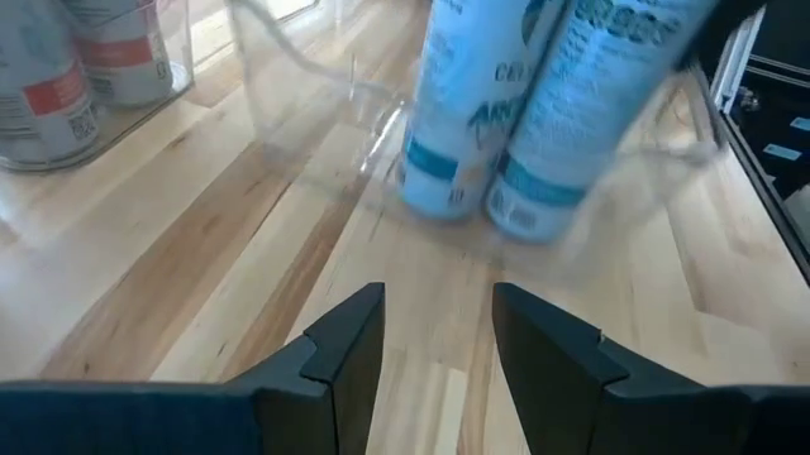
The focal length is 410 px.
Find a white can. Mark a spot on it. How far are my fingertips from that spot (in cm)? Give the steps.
Where the fingertips would meet: at (445, 303), depth: about 11.0 cm
White can: at (117, 27), depth: about 24.7 cm
Ahead = object depth - fingertip depth = 24.7 - 11.0 = 13.7 cm
Right of the fingertips: about -18.8 cm
Down from the fingertips: about -14.4 cm
Distance = sqrt(ahead^2 + right^2 + down^2) = sqrt(13.7^2 + (-18.8)^2 + (-14.4)^2) = 27.4 cm
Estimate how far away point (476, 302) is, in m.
0.229
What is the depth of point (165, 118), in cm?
28.7
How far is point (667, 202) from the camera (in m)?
0.328
